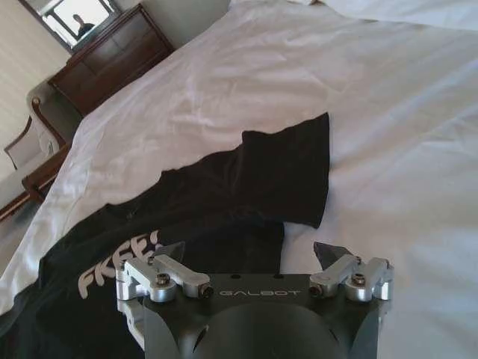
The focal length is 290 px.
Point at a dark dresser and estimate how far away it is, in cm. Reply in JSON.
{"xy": [131, 45], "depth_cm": 276.2}
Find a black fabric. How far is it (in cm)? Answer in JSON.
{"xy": [225, 205], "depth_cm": 43.9}
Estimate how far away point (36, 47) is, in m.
3.00
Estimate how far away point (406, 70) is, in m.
0.40
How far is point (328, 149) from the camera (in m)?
0.38
